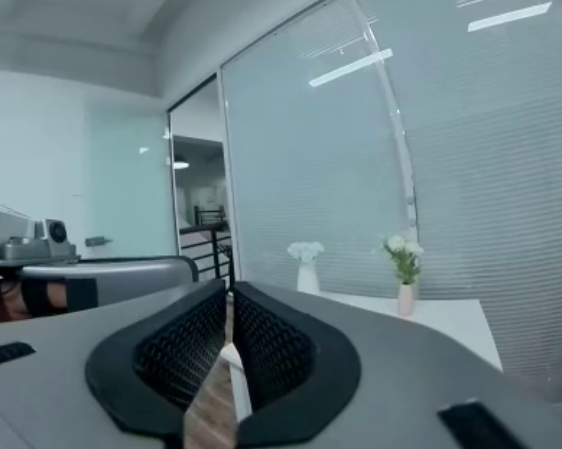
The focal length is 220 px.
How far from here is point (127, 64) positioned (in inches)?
62.91

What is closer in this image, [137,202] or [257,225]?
[257,225]

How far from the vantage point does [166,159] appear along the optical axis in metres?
2.035

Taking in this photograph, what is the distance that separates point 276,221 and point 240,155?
53.5 cm

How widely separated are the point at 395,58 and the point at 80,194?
8.037 feet

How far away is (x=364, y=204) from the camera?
42.59 inches

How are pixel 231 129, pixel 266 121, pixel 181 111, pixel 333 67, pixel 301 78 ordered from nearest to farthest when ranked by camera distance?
pixel 333 67, pixel 301 78, pixel 266 121, pixel 231 129, pixel 181 111

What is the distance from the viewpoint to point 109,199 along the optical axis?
1.608 meters

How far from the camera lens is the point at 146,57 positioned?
5.780ft

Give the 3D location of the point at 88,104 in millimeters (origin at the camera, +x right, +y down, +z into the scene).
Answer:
(-1793, -1071, 1342)

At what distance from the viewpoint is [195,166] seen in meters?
2.200

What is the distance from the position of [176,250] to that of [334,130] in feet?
6.324

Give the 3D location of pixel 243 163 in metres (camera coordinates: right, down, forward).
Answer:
(-0.254, -0.417, 1.463)

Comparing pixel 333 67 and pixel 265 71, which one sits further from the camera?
pixel 265 71

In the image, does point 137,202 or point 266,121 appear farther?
point 137,202

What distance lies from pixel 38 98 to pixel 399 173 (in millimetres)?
2768

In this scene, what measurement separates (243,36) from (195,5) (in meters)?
1.075

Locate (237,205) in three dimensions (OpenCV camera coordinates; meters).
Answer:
(-0.307, -0.129, 1.550)

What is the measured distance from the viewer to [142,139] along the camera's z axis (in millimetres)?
1811

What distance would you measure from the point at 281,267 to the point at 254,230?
30.0 centimetres

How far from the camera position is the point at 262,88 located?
4.157 ft

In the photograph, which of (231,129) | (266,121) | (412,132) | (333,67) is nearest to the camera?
(412,132)

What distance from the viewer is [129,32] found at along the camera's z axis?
1522 mm
